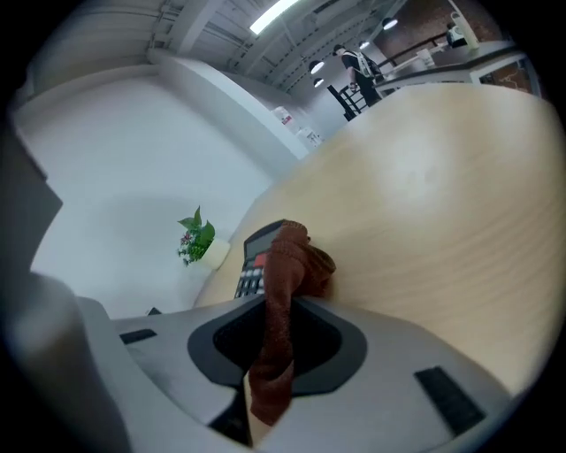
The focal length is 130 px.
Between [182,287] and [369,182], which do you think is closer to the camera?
[369,182]

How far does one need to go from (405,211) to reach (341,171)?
0.545ft

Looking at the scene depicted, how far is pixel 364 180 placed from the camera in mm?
166

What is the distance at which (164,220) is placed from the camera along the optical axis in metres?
0.485

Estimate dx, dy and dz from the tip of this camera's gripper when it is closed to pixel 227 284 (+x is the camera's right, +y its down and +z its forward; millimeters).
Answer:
(-133, 99, 206)

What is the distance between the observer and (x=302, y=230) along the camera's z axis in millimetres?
121

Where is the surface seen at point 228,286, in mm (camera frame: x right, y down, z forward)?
(-132, 150, 299)

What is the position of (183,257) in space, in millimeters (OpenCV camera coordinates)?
(-380, 125, 437)

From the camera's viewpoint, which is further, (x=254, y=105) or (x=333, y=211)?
(x=254, y=105)

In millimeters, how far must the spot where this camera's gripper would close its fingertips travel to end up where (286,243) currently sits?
39

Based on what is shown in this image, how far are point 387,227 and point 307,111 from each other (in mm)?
5463

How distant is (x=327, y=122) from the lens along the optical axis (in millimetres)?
3902

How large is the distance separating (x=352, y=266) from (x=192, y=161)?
3.115 ft

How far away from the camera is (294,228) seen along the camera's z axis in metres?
0.120

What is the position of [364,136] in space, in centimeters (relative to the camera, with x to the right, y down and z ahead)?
(19.5, -21.0, 24.9)

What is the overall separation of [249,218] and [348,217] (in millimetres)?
511

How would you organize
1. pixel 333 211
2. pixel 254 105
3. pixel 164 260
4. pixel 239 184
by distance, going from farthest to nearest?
pixel 254 105 > pixel 239 184 > pixel 164 260 > pixel 333 211

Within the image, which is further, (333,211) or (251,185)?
(251,185)

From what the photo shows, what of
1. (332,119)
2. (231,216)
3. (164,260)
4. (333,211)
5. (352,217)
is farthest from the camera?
(332,119)

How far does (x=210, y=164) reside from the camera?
769mm

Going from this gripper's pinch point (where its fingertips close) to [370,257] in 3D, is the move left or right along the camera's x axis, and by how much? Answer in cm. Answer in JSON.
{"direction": "right", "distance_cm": 8.3}

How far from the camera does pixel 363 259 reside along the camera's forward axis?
0.105 meters

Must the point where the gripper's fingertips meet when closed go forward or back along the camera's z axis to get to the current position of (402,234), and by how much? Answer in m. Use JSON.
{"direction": "back", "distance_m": 0.019}

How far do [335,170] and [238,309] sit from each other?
0.940ft

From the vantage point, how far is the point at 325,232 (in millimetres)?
167

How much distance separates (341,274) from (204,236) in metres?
0.483

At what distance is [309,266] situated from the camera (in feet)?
0.358
